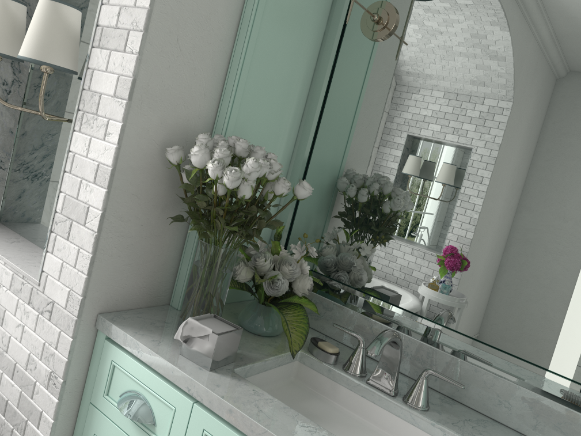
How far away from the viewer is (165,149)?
1563 mm

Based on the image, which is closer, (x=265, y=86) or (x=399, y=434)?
(x=399, y=434)

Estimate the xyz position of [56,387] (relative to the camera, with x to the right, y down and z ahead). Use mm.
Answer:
(-717, 521, 1588)

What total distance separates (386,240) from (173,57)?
956 mm

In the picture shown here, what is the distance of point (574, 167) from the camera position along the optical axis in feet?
4.97

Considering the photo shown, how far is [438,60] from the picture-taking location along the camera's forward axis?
1759 millimetres

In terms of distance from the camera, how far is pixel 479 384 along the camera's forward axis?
163 cm

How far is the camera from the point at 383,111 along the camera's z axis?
6.13ft

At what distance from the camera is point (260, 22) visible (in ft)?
5.62

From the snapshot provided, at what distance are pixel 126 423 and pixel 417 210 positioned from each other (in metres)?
1.15

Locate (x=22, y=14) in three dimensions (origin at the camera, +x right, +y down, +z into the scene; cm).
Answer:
(-97, -74, 182)

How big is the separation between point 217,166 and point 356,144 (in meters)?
0.71

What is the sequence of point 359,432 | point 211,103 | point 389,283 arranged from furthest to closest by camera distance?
point 389,283 → point 211,103 → point 359,432

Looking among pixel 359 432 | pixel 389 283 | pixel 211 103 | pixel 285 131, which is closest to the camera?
pixel 359 432

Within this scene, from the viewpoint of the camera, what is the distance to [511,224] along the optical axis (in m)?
1.61

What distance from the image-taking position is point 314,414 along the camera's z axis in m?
1.58

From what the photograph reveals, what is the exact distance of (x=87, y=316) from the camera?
5.17 ft

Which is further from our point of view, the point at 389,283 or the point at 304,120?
the point at 304,120

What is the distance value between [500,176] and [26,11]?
1772 millimetres

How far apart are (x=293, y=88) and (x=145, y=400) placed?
1.21 meters

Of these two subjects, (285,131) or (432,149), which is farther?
(285,131)

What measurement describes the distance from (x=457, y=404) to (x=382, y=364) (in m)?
0.28

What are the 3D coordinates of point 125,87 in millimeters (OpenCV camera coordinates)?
(-481, -380, 1469)
